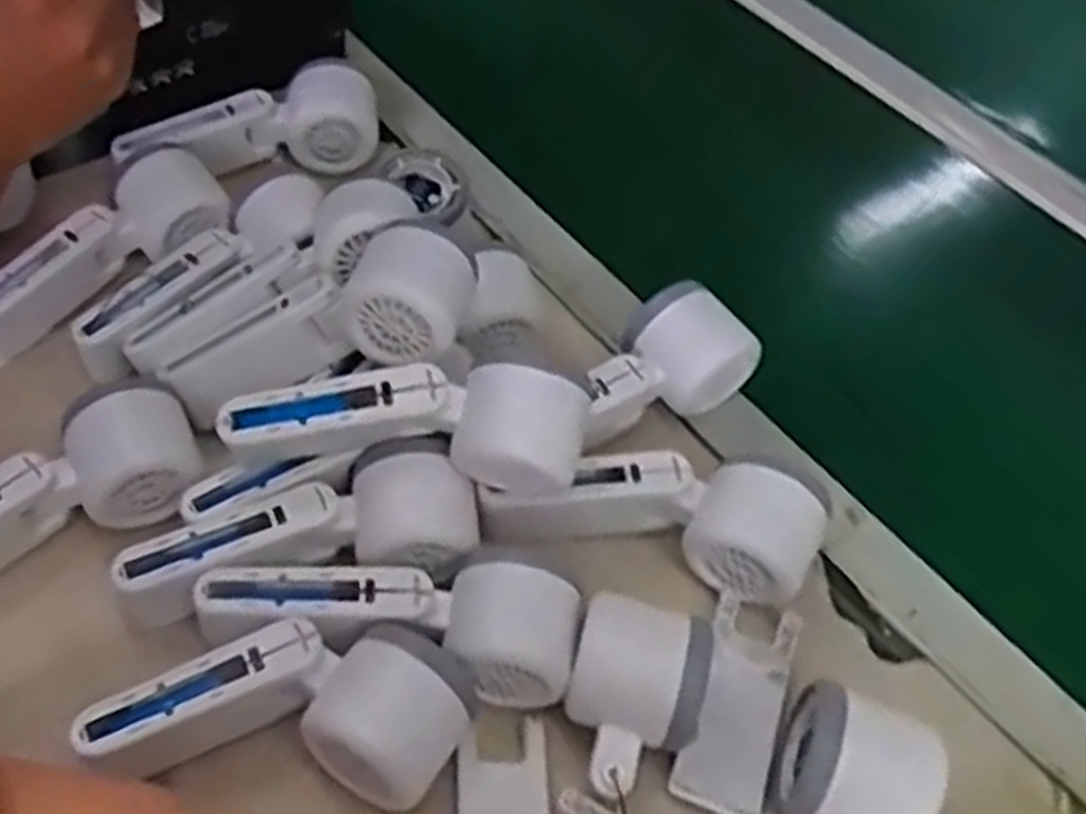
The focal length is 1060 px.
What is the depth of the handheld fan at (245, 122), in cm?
68.3
